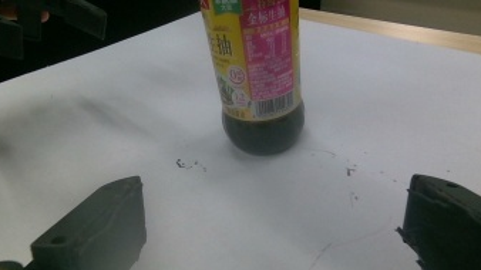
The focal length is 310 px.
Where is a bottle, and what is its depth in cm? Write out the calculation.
Location: (258, 78)
Edges: (216, 79), (299, 74)
Size in the image = sqrt((299 - 216)^2 + (79 - 74)^2) = 83 px
Physical size: about 5.5 cm
Depth = focal length * physical size / size in the image = 310 * 5.5 / 83 = 20.5 cm
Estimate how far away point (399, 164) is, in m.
0.21
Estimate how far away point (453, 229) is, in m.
0.08
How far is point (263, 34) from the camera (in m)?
0.18
